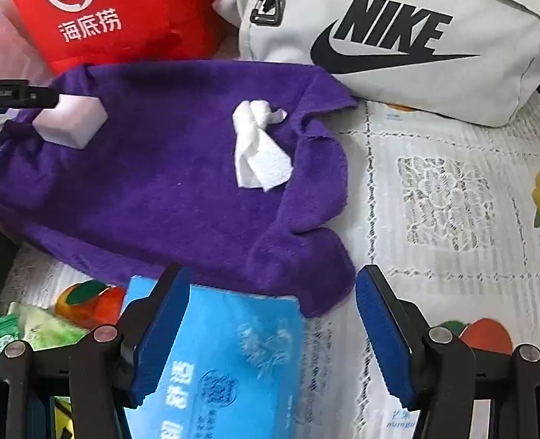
Operator: If you stretched a string from the spot at pixel (308,392) straight to the blue tissue pack @ (224,383), how long would it be? (in mm)
Robot: 68 mm
Operator: If you stretched a string from the crumpled tissue @ (261,149) straight to the spot at pixel (72,216), how long would it be? (in mm)
Robot: 175 mm
Operator: If you stretched a string from the spot at pixel (539,200) straight to the spot at pixel (325,97), how long would it be? (in mm)
Robot: 208 mm
Operator: If you stretched a string from the spot at pixel (397,350) straight to the spot at pixel (247,28), how long would it be? (in mm)
Robot: 293 mm
Operator: Checking: how far is the blue tissue pack @ (224,383) from my camera right now? (in mm)
Robot: 126 mm
Operator: Say which is more distant from the camera: the spot at pixel (397,350) or the spot at pixel (247,28).
Robot: the spot at pixel (247,28)
Operator: the crumpled tissue @ (261,149) further than 190 mm from cam
Robot: yes
Operator: What depth does the camera see the spot at pixel (308,392) at? (in mm)
Robot: 170 mm
